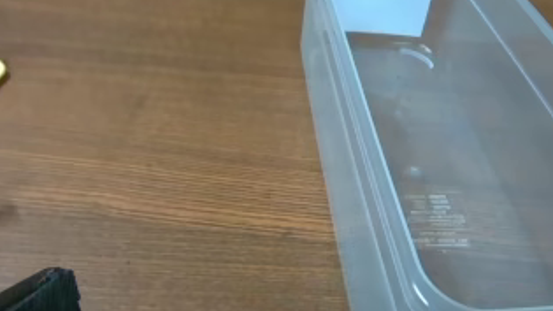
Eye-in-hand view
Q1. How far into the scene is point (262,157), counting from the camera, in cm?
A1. Depth: 35.0 cm.

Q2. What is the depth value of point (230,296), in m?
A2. Around 0.281 m.

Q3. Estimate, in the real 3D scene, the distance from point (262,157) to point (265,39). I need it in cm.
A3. approx 13.3 cm

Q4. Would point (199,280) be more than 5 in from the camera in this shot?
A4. yes

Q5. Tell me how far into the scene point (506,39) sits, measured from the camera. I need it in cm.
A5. Somewhere near 35.2 cm.

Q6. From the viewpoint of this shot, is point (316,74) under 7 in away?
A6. no

